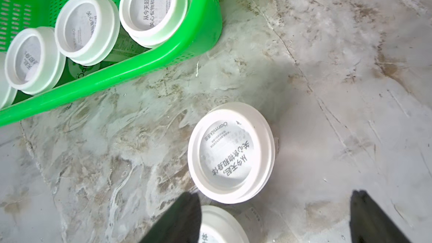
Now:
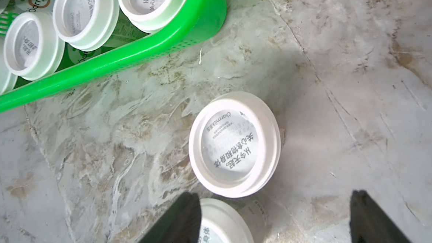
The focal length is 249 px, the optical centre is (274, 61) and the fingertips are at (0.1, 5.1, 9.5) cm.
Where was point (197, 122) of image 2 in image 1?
[196, 132]
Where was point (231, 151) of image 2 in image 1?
[227, 159]
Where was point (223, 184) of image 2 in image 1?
[221, 190]
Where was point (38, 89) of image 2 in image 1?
[39, 103]
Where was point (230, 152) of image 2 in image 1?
[227, 160]
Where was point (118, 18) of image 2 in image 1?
[119, 34]
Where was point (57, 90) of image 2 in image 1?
[57, 104]
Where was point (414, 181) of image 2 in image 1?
[401, 184]
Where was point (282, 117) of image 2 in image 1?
[276, 126]
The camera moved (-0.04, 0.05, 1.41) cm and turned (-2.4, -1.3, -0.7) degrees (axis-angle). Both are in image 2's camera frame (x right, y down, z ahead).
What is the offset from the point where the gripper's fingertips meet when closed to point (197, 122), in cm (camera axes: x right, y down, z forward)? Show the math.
Match in image 1: (196, 132)
Lens distortion: small
Corrected for the turn = (196, 132) rotated by (2.4, 1.3, 0.7) degrees = (202, 120)
Parallax in x = 202 - 197 = 5 px, too small to triangulate
Depth ≈ 19.0 cm
Right of the camera ≈ -5.9 cm
Down from the camera ≈ 4.3 cm
Offset = (right, down, depth) - fingertips = (-5.9, 4.3, 19.0) - (0.1, 5.1, 9.5) = (-6.0, -0.8, 9.5) cm
Would the fingertips close on that exact spot? no
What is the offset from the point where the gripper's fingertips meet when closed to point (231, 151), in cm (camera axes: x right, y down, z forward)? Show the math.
Match in image 1: (227, 159)
Lens distortion: small
Corrected for the turn = (227, 159) rotated by (2.4, 1.3, 0.7) degrees = (232, 146)
Parallax in y = 146 - 151 = -5 px, too small to triangulate
Depth ≈ 19.1 cm
Right of the camera ≈ -3.4 cm
Down from the camera ≈ 6.4 cm
Offset = (right, down, depth) - fingertips = (-3.4, 6.4, 19.1) - (0.1, 5.1, 9.5) = (-3.5, 1.3, 9.6) cm
Would the fingertips close on that exact spot? no
